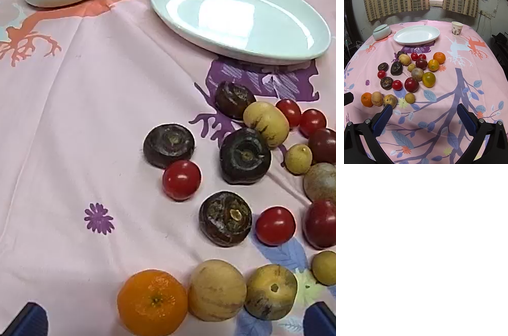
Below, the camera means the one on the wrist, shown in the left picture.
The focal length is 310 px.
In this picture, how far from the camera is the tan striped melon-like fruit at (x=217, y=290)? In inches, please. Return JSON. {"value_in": 7.7}
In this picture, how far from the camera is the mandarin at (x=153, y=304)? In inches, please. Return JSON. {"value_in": 7.5}
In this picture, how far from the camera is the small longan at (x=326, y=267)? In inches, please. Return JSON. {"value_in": 8.9}
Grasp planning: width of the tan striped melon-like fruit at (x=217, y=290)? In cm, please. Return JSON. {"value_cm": 3.9}
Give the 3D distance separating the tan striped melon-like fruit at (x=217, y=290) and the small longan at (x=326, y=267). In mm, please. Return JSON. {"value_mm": 100}
